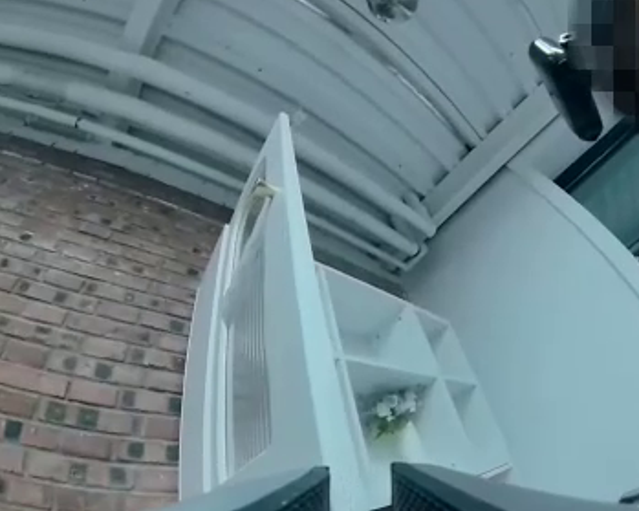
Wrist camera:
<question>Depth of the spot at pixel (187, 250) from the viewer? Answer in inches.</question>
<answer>39.5</answer>
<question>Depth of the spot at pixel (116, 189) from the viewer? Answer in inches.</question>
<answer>40.4</answer>
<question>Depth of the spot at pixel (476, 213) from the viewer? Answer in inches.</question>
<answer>63.8</answer>
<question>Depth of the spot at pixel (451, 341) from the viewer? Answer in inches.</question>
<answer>41.8</answer>
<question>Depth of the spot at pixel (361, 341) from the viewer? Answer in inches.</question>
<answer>40.6</answer>
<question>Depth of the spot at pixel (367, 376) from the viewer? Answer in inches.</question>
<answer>25.8</answer>
